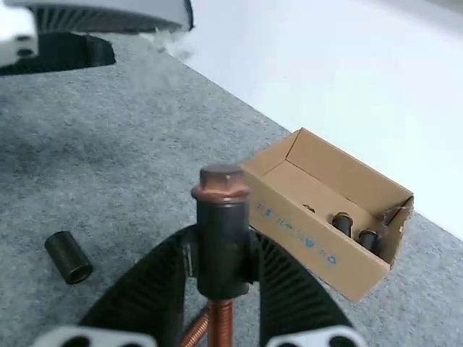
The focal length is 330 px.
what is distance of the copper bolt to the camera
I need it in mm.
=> 110 mm.
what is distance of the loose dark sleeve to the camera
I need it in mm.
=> 211 mm.
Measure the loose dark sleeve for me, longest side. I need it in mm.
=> 38 mm.
